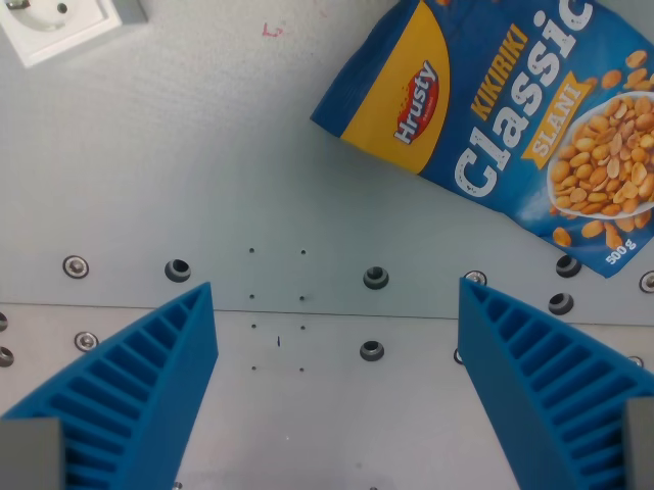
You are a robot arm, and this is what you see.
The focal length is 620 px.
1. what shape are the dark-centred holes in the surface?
they're round.
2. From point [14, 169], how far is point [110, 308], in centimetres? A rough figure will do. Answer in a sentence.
The distance of point [14, 169] from point [110, 308] is about 12cm.
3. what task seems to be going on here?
it looks like the gripper may be about to pick something up, but it's open and not holding anything yet.
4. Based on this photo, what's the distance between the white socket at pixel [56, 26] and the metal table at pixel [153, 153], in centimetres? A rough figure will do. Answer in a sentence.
A string stretched from the white socket at pixel [56, 26] to the metal table at pixel [153, 153] would measure 9cm.
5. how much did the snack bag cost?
can't tell from the photo
